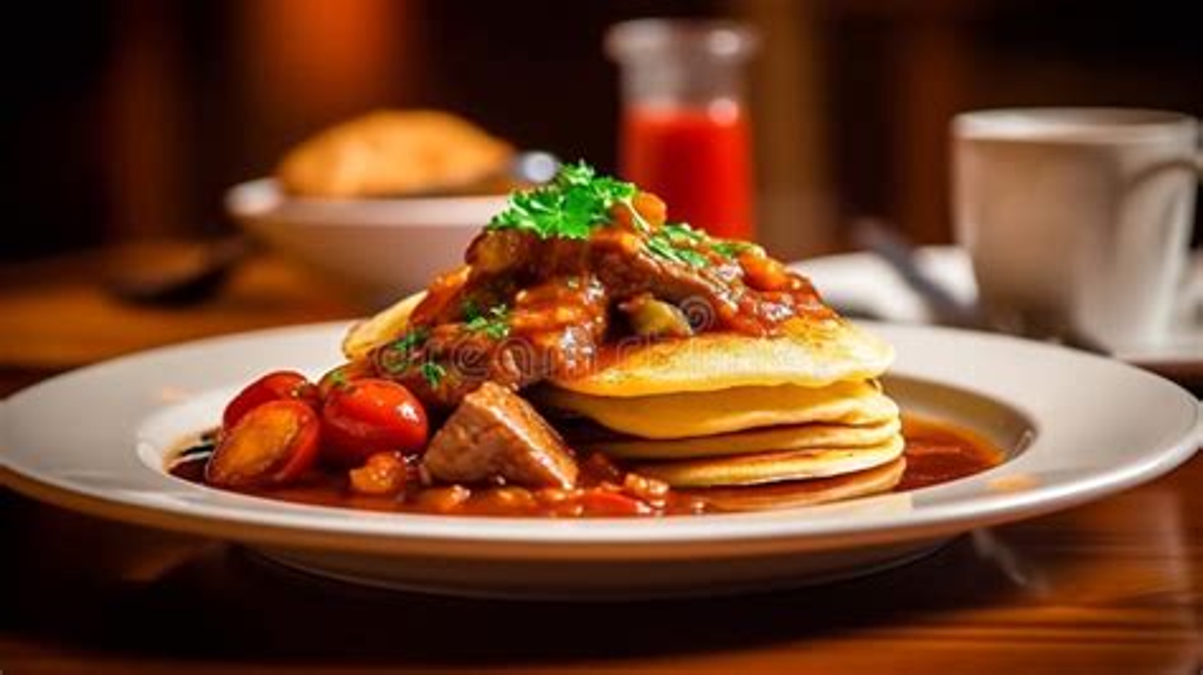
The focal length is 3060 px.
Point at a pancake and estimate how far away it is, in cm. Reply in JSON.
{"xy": [727, 409], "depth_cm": 72.1}
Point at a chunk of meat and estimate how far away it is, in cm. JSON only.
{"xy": [498, 442], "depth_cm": 68.4}
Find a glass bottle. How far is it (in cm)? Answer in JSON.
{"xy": [686, 117], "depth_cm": 120.2}
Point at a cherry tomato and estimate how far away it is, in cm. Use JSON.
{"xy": [267, 445], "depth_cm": 70.0}
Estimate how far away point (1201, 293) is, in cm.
102.2
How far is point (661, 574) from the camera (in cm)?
62.9
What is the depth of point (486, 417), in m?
0.685
